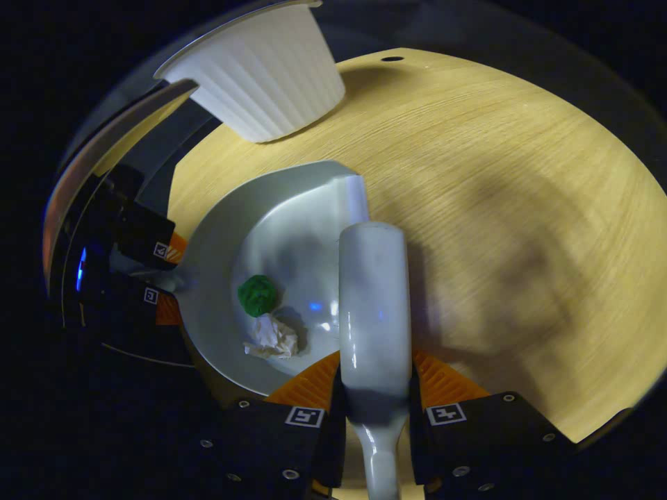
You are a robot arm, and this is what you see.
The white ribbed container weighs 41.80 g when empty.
Which has the larger depth value, the surface at (377, 313) or the surface at (285, 291)?
Answer:
The surface at (285, 291)
For my depth test, please say which of the surface at (349, 359) and the green ball at (258, 294) is the farther object.
Answer:
The green ball at (258, 294)
Does the surface at (504, 174) lie beyond 7 cm of the camera?
Answer:
Yes
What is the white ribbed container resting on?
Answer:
the wooden table
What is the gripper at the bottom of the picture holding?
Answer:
It is holding a light grey tool with a long, rounded handle.
In terms of distance from the camera, by what margin does the surface at (511, 122) exceed the surface at (349, 294)?
Answer:
About 2.1 cm
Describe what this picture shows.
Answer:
Two black and orange grippers hold a light grey scoop-like pan with a green ball and a crumpled white piece in it and a grey-handled tool, over a round wooden table with a white ribbed container on it.
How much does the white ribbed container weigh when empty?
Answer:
41.80 g
